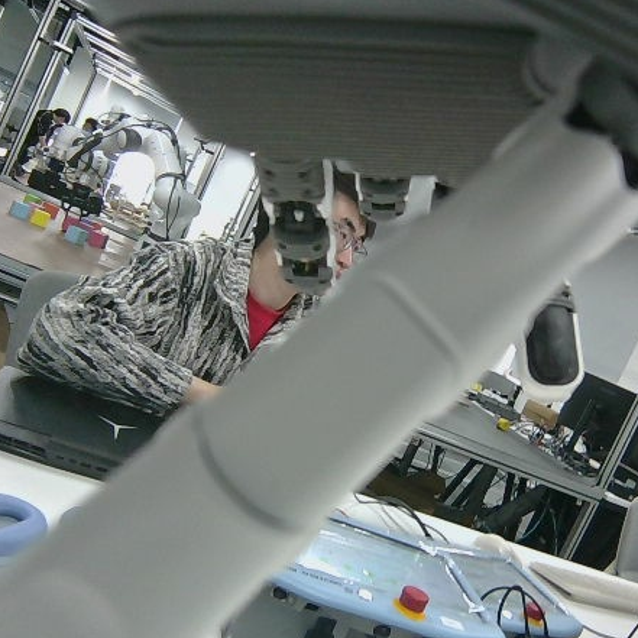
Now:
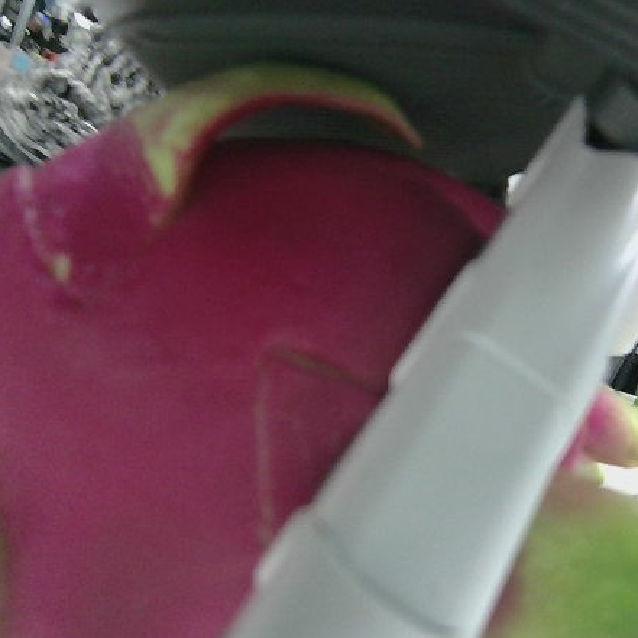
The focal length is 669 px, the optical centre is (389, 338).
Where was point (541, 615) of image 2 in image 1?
out of view
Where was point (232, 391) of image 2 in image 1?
out of view
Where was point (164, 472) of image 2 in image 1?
out of view
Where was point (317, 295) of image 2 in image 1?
out of view
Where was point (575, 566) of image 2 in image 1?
out of view
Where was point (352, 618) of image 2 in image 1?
out of view
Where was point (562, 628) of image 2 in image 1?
out of view
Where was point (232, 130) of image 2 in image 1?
out of view
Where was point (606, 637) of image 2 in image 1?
out of view
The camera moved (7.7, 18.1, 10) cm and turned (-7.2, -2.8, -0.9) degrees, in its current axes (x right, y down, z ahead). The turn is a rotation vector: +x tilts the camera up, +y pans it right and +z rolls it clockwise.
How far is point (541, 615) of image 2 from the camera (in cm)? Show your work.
In image 1: out of view, so can't triangulate
Depth by eye: about 8.7 cm
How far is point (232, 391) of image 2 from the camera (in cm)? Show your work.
In image 1: out of view, so can't triangulate
Depth by eye: about 8.4 cm
